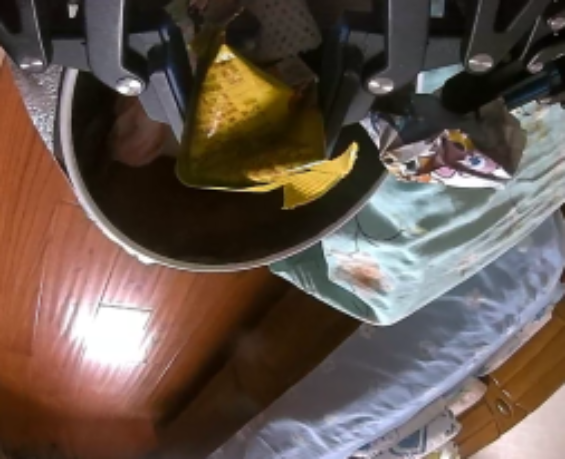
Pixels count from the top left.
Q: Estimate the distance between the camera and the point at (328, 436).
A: approximately 0.749m
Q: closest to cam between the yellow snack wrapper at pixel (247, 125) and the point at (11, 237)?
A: the yellow snack wrapper at pixel (247, 125)
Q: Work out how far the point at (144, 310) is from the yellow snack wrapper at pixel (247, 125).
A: approximately 0.875m
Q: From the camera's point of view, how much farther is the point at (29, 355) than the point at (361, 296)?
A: approximately 0.427m
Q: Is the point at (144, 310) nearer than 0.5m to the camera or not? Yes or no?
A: no
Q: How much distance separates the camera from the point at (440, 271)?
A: approximately 0.324m
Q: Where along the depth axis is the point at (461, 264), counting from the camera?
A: approximately 0.354m
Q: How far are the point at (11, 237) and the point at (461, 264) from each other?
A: approximately 0.789m
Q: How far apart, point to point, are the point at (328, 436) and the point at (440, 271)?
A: approximately 0.644m
